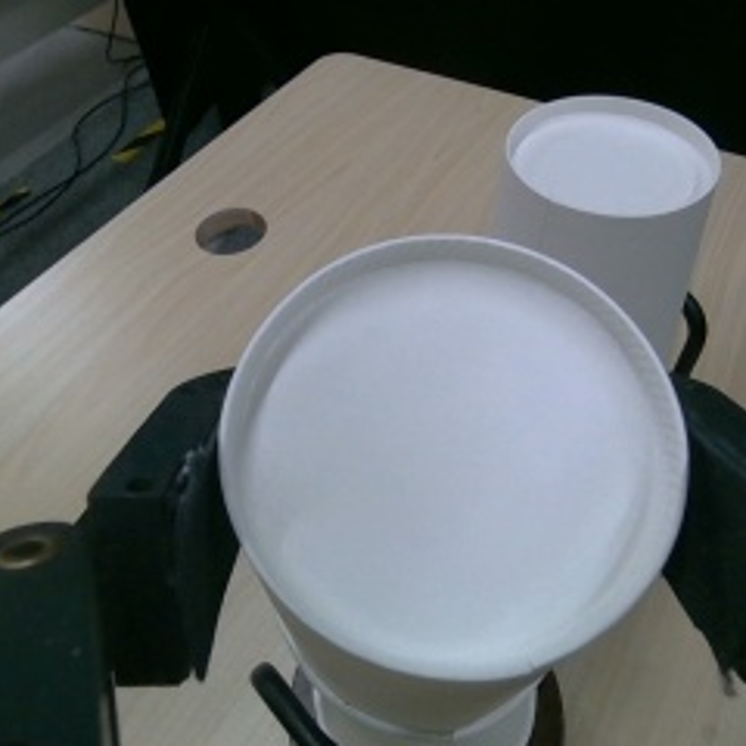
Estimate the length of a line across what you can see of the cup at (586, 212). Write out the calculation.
True size ≈ 5.1 cm
Edges: (500, 190), (699, 242)
Size in pixels = √((699 - 500)² + (242 - 190)²) = 206 px
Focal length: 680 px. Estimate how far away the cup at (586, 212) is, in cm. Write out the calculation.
Distance = focal length · true size / size in pixels = 680 · 5.1 / 206 = 16.8 cm
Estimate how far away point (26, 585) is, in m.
0.06
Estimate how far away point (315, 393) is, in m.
0.08
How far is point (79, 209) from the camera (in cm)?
153.8
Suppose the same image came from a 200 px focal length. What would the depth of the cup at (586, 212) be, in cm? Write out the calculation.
Distance = focal length · true size / size in pixels = 200 · 5.1 / 206 = 5.0 cm
